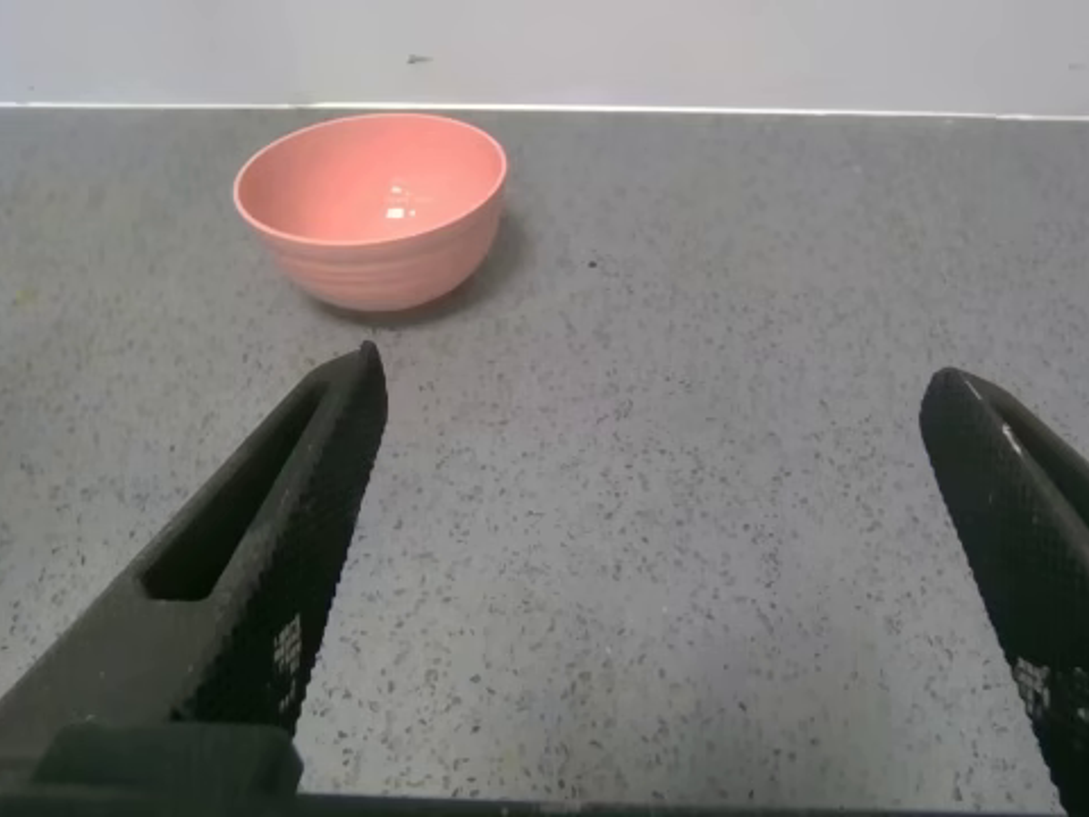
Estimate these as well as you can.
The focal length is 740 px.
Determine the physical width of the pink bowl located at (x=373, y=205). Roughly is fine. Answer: Maybe 13 cm.
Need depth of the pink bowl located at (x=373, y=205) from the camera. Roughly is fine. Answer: The camera is 45 cm from the pink bowl located at (x=373, y=205).
